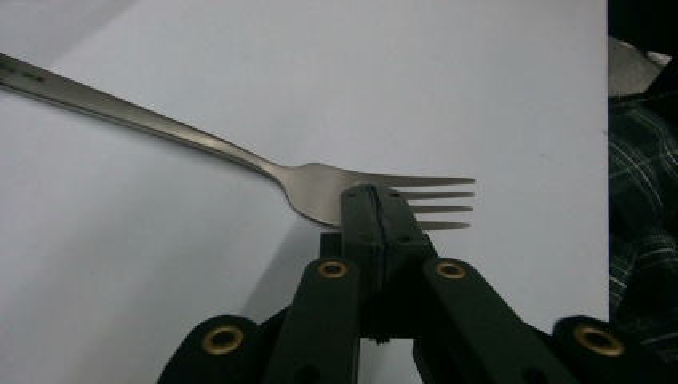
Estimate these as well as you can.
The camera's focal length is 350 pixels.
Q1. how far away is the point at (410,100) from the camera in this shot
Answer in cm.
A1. I'd estimate 16.1 cm.

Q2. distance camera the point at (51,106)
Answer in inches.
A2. Roughly 5.0 in from the viewpoint.

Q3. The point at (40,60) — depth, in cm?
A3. Roughly 13.6 cm from the viewpoint.

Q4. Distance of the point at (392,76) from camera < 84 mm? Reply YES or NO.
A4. NO

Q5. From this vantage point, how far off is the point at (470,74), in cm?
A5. I'd say 17.8 cm.

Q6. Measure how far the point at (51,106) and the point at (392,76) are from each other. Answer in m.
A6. Looks like 0.140 m.

